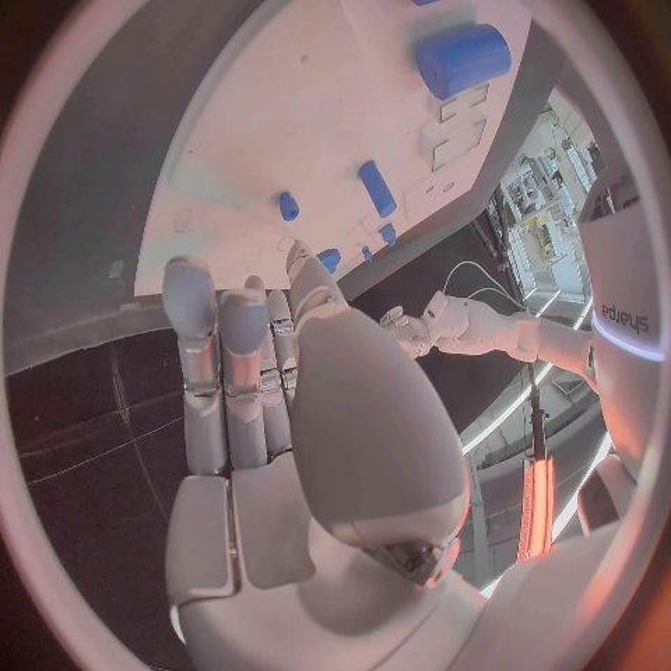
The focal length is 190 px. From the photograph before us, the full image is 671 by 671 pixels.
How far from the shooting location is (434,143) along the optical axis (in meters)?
0.12

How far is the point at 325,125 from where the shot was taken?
0.10m

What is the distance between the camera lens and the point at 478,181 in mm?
265

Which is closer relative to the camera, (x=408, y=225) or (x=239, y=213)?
(x=239, y=213)

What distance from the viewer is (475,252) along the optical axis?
0.61 meters

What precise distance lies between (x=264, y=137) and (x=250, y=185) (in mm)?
32

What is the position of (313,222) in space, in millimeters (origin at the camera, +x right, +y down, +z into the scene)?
(-18, -101, 200)

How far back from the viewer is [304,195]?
152mm

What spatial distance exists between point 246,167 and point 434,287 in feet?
2.63

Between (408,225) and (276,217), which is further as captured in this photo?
(408,225)

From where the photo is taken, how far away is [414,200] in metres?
0.24

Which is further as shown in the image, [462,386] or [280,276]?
[462,386]

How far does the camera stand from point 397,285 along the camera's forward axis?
0.79 m

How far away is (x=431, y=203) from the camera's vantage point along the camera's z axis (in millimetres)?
273

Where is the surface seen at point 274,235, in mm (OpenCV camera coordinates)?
(-58, -85, 187)

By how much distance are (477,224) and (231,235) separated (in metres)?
0.87

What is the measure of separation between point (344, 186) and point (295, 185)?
5.5 cm
